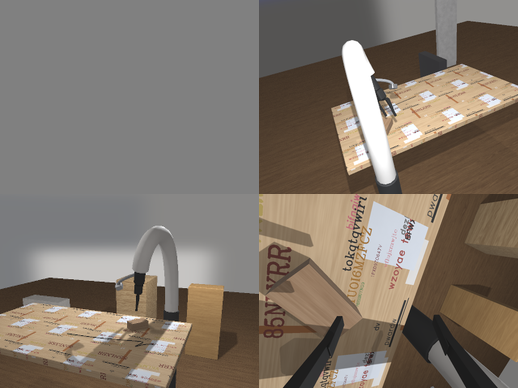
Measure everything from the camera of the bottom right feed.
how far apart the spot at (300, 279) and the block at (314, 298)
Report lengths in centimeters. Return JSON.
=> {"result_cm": 2.5}
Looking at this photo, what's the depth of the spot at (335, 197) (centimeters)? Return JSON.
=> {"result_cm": 16.1}
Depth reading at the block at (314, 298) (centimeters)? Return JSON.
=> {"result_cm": 15.5}
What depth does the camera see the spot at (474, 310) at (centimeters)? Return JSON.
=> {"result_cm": 124.4}
